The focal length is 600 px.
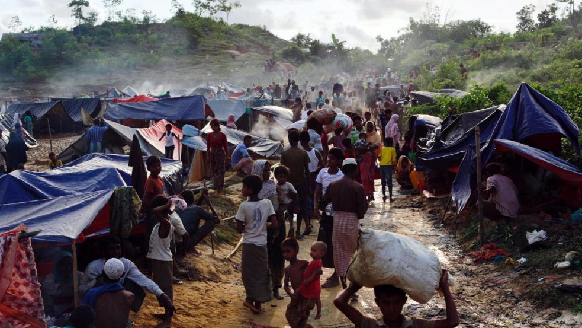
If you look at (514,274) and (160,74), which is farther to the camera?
(160,74)

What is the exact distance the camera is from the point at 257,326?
6493 millimetres

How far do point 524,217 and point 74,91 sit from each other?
4892cm

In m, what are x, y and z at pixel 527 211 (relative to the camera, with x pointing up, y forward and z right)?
(-0.75, 9.48, 3.76)

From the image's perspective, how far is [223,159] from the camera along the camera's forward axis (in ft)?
42.0

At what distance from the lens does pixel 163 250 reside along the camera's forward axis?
653cm

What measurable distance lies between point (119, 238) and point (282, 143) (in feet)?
41.0

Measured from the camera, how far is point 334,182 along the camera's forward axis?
23.0 feet

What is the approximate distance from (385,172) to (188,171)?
539 cm

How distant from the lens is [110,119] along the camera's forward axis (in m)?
21.9

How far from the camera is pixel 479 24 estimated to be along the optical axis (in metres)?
53.3

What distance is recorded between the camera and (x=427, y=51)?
4406 centimetres

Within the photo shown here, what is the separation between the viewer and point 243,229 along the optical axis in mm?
6650

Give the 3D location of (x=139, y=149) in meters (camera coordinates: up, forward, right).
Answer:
(0.21, 8.82, -2.24)

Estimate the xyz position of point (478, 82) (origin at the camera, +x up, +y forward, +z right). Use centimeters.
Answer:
(357, 2611, 821)

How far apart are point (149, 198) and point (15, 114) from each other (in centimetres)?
2111

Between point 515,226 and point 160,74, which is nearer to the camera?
point 515,226

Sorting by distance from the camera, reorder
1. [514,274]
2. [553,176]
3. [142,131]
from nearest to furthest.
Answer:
[514,274]
[553,176]
[142,131]

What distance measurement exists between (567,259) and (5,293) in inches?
251

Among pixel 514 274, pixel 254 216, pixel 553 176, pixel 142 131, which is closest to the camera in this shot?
pixel 254 216

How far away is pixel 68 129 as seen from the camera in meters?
31.0

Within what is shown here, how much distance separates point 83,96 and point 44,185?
119 ft

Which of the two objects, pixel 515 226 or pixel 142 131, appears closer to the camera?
pixel 515 226
